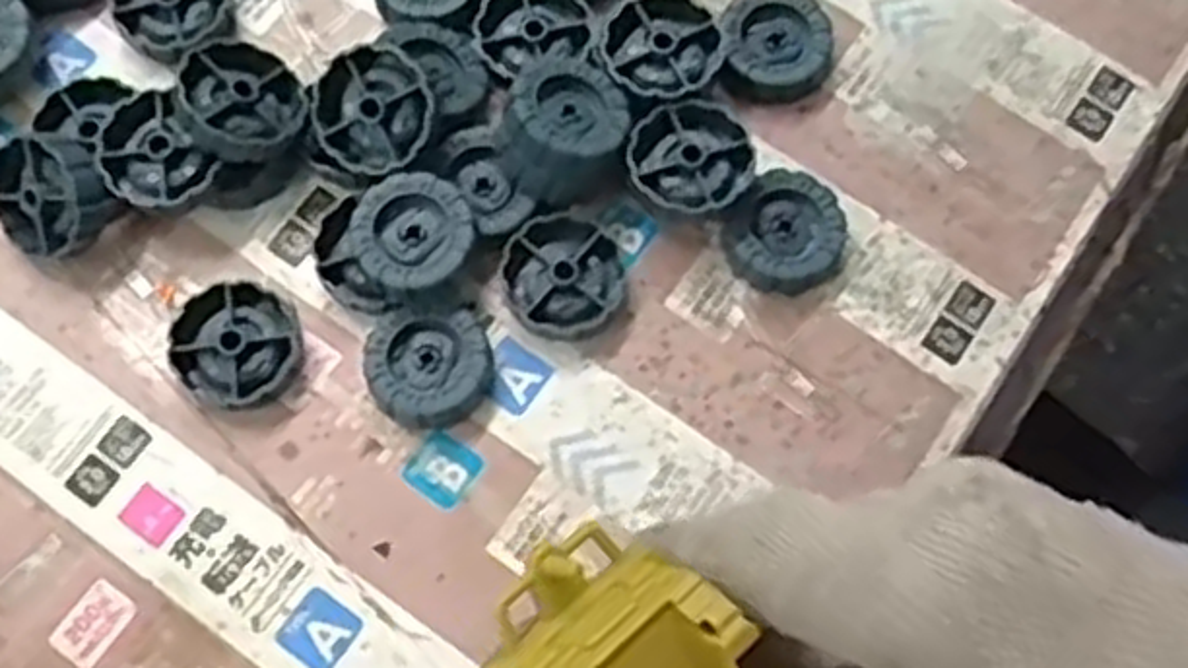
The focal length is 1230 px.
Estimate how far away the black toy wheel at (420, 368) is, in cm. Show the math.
Edge pixels: (362, 367), (494, 367)
Actual span: about 4.1 cm
Span in the image = 494 - 362 = 132 px
Depth = focal length * actual span / span in the image = 1230 * 4.1 / 132 = 38.2 cm
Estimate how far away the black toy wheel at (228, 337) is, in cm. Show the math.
Edge pixels: (167, 348), (304, 348)
Actual span: about 4.3 cm
Span in the image = 304 - 167 = 137 px
Depth = focal length * actual span / span in the image = 1230 * 4.3 / 137 = 38.6 cm
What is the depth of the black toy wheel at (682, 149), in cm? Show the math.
Edge pixels: (624, 158), (755, 158)
Actual span: about 4.2 cm
Span in the image = 755 - 624 = 131 px
Depth = focal length * actual span / span in the image = 1230 * 4.2 / 131 = 39.4 cm
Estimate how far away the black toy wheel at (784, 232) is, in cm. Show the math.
Edge pixels: (719, 236), (849, 236)
Actual span: about 4.1 cm
Span in the image = 849 - 719 = 130 px
Depth = focal length * actual span / span in the image = 1230 * 4.1 / 130 = 38.8 cm
